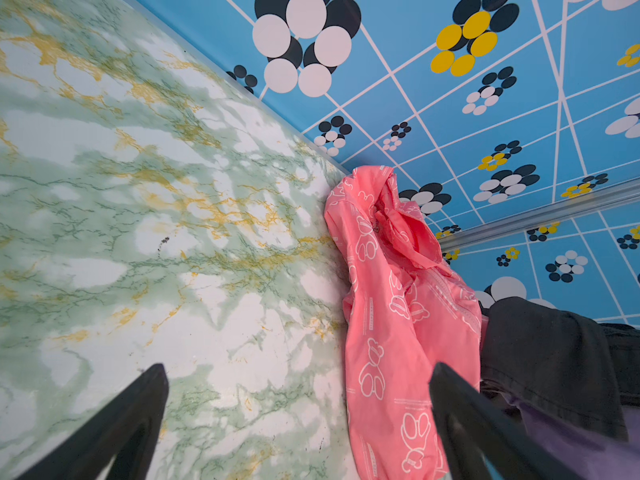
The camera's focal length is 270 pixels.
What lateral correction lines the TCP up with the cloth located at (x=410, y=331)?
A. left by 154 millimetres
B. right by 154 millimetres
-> B.
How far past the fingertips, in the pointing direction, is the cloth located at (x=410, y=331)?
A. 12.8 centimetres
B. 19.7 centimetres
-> B.
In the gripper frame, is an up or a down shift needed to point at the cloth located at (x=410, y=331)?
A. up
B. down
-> B.
